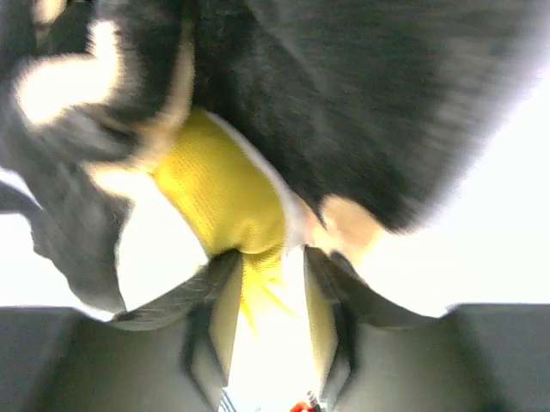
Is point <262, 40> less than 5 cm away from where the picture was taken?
No.
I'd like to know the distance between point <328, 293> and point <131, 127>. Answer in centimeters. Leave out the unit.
7.8
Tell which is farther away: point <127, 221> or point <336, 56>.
point <127, 221>
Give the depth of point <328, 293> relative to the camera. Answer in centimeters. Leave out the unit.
8.8
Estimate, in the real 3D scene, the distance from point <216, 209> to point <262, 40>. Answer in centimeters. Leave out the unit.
5.7
